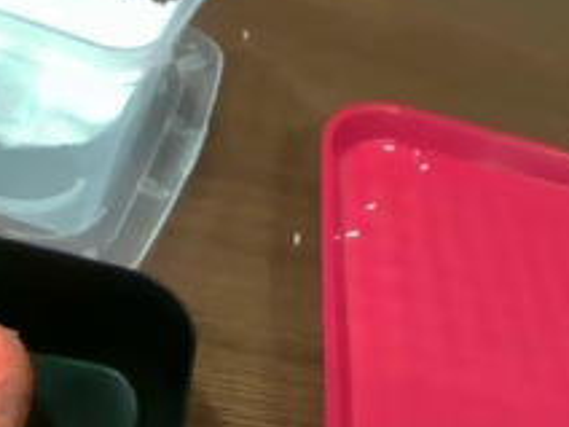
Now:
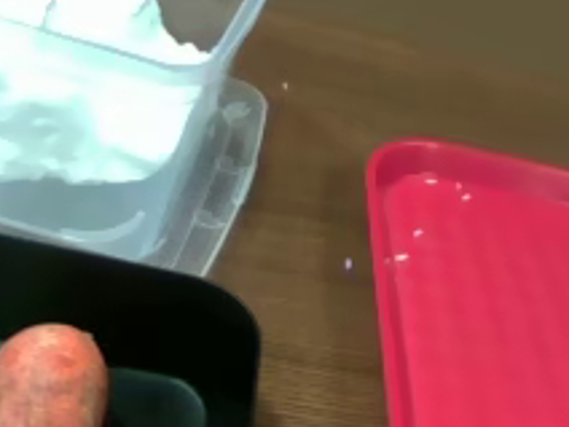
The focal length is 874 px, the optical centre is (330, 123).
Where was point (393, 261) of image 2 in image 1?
[343, 238]
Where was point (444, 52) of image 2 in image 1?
[414, 0]
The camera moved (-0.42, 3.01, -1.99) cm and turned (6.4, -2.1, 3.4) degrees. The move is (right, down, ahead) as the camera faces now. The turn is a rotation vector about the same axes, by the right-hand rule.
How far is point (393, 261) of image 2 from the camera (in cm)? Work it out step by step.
In image 1: (343, 238)
Lens distortion: small
Corrected for the turn = (343, 238) rotated by (-6.4, 2.1, -3.4) degrees = (386, 337)
Parallax in y = 337 - 261 = 76 px
Pixels from centre = 337 - 123 = 214 px
Depth = (focal length * move down - pixels from centre * move ahead) / parallax = (874 * 3.01 - 214 * (-1.99)) / 76 = (2630.74 - (-425.86)) / 76 = 3056.6 / 76 = 40.2 cm
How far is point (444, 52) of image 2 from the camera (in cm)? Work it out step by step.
In image 1: (414, 0)
Lens distortion: small
Corrected for the turn = (414, 0) rotated by (-6.4, 2.1, -3.4) degrees = (441, 92)
Parallax in y = 92 - 52 = 40 px
Pixels from centre = 92 - 123 = -31 px
Depth = (focal length * move down - pixels from centre * move ahead) / parallax = (874 * 3.01 - (-31) * (-1.99)) / 40 = (2630.74 - 61.69) / 40 = 2569.05 / 40 = 64.2 cm
